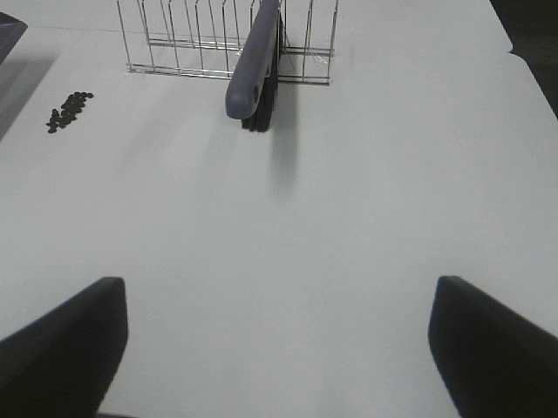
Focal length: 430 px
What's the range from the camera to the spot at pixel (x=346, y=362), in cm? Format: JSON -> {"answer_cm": 36.5}
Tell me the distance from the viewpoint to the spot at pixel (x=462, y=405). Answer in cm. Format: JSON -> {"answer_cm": 10.5}
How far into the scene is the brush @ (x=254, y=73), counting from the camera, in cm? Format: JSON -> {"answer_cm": 42.3}
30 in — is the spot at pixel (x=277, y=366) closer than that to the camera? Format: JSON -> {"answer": true}
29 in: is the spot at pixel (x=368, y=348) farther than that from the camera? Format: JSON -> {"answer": false}
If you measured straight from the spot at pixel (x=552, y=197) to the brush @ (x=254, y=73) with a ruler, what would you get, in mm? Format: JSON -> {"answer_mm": 353}
